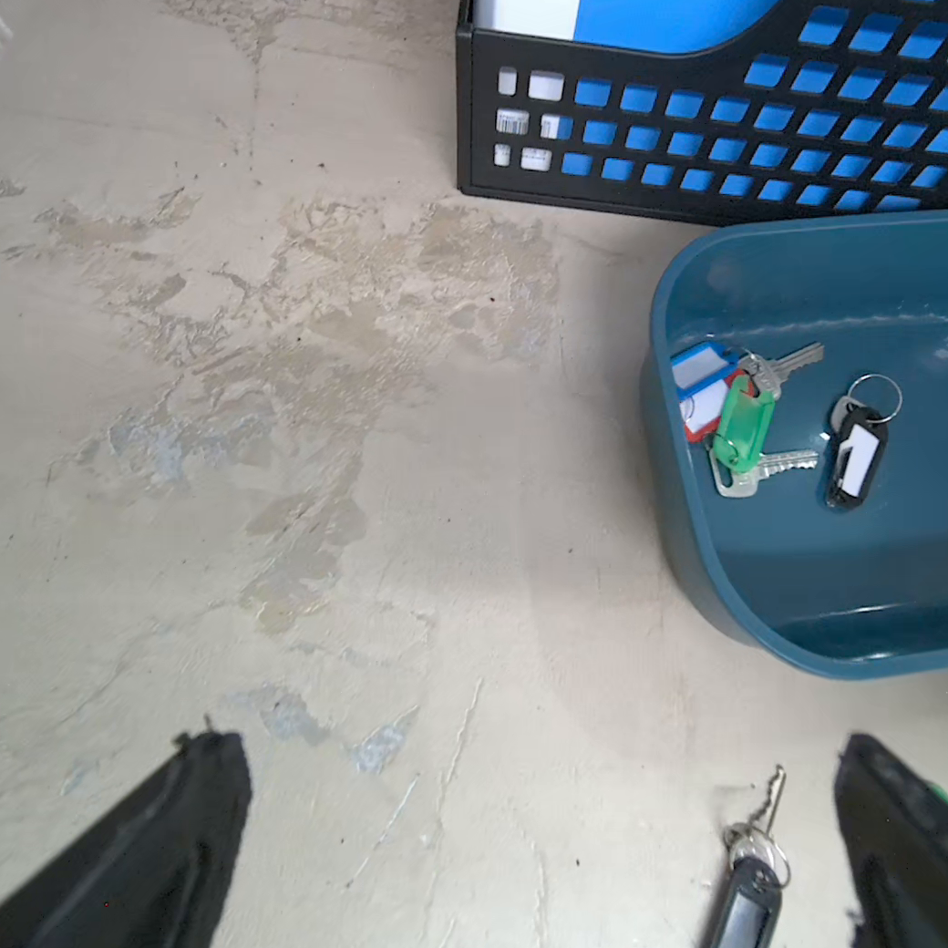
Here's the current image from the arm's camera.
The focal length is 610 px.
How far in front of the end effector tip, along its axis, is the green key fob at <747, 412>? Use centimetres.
Around 19.5 centimetres.
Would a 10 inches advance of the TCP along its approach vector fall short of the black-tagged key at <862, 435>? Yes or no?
No.
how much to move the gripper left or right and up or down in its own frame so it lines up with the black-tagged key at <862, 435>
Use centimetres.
Right by 15.2 centimetres and down by 5.0 centimetres.
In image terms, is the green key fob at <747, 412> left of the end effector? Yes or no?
No.
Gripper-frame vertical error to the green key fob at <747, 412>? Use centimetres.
Down by 4.0 centimetres.
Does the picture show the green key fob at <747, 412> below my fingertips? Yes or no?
No.
